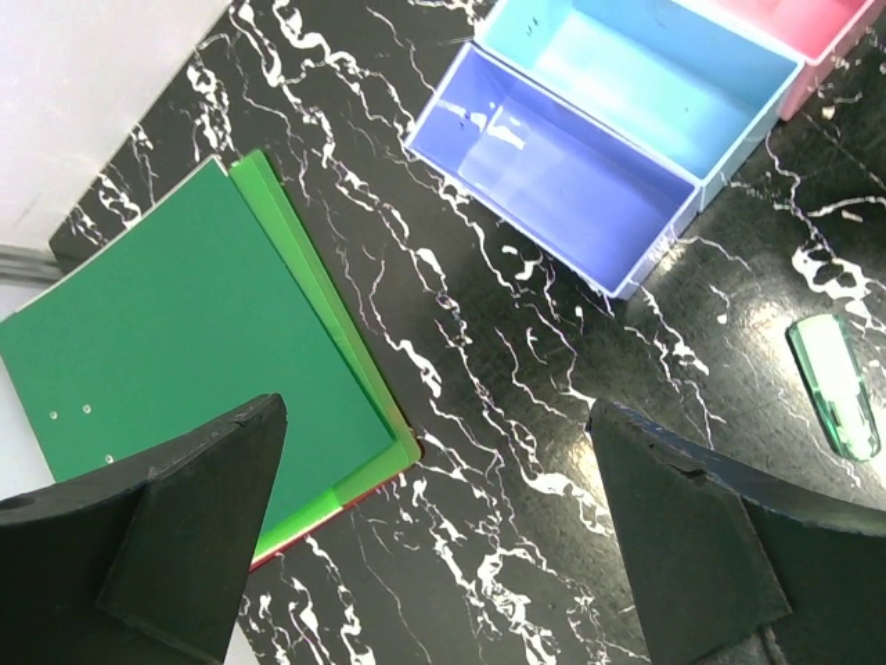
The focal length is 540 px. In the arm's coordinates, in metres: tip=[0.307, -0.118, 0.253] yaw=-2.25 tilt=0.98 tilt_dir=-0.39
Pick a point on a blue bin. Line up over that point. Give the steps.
Blue bin: at (579, 190)
Spot straight below the gripper: (578, 384)
Error right in the picture ≈ 0.002 m
Error up in the picture ≈ 0.134 m
Picture right, in the arm's axes = (cos(yaw), sin(yaw)) = (cos(-2.25), sin(-2.25)) = (-0.628, -0.778)
Picture up, in the arm's axes = (-sin(yaw), cos(yaw)) = (0.778, -0.628)
Move = error right × picture right + error up × picture up = 0.002 × (-0.628, -0.778) + 0.134 × (0.778, -0.628) = (0.103, -0.086) m
New position = tip + move = (0.307, -0.118) + (0.103, -0.086) = (0.410, -0.204) m
Distance to move = √(0.103² + (-0.086)²) = 0.134 m
Lined up before the move (within 0.02 m)? 0.134 ≥ 0.02, so no
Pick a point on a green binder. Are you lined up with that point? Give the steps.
Green binder: at (188, 319)
Spot straight below the gripper: (578, 384)
Error right in the picture ≈ -0.332 m
Error up in the picture ≈ 0.050 m
Picture right, in the arm's axes = (cos(yaw), sin(yaw)) = (cos(-2.25), sin(-2.25)) = (-0.628, -0.778)
Picture up, in the arm's axes = (-sin(yaw), cos(yaw)) = (0.778, -0.628)
Move = error right × picture right + error up × picture up = -0.332 × (-0.628, -0.778) + 0.050 × (0.778, -0.628) = (0.247, 0.227) m
New position = tip + move = (0.307, -0.118) + (0.247, 0.227) = (0.554, 0.109) m
Distance to move = √(0.247² + 0.227²) = 0.335 m
Lined up (within 0.02 m)? 0.335 ≥ 0.02, so no
